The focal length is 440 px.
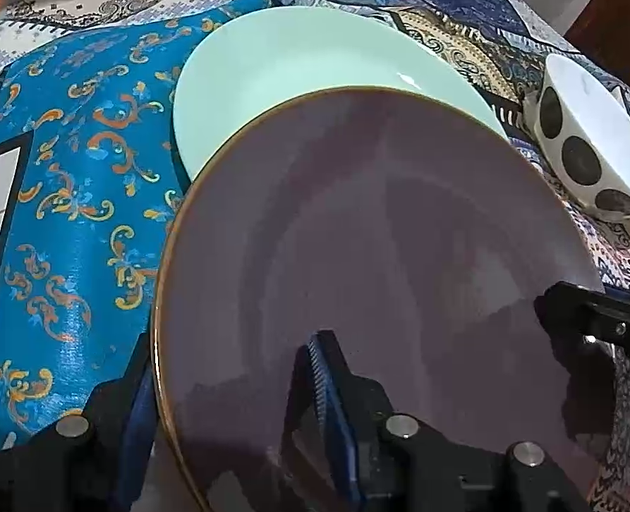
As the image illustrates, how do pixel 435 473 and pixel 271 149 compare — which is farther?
pixel 271 149

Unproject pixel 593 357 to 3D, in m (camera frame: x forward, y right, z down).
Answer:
(0.159, 0.125, 0.045)

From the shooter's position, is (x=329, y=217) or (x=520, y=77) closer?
(x=329, y=217)

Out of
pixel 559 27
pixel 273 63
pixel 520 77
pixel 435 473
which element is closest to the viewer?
pixel 435 473

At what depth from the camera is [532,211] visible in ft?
0.568

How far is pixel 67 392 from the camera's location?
0.353 ft

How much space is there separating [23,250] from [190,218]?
67 millimetres

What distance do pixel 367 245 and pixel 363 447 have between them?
77 mm

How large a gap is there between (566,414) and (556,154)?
16.6 cm

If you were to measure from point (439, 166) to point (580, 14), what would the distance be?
240.0cm

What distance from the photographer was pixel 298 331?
0.122 meters

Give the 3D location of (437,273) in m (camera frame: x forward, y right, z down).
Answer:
(0.151, 0.044, 0.007)

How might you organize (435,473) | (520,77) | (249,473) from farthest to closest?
(520,77), (249,473), (435,473)

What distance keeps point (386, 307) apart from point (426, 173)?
5.5 cm

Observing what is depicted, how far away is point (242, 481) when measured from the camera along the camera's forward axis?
94 millimetres

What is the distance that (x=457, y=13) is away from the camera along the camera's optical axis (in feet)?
1.264

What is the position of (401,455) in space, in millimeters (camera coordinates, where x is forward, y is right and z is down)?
(74, 17, 37)

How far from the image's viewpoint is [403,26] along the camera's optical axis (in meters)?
0.258

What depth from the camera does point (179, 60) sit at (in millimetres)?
175

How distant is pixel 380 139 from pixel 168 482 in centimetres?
13.4

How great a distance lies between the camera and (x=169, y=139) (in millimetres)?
164

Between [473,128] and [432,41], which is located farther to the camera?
[432,41]

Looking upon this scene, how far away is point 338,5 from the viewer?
0.268 metres
